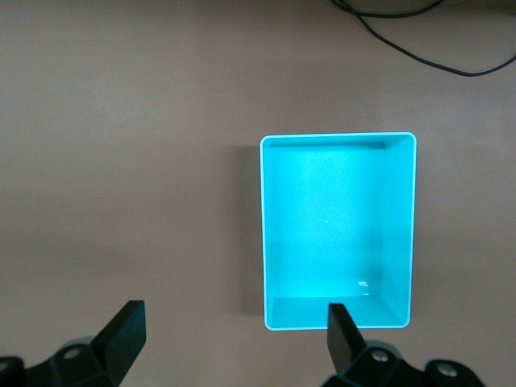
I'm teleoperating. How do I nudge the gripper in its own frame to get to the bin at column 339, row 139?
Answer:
14.0 centimeters to the right; 10.9 centimeters up; 34.6 centimeters forward
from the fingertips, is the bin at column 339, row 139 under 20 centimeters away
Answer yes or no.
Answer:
no
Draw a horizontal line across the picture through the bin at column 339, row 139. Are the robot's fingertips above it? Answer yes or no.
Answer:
no
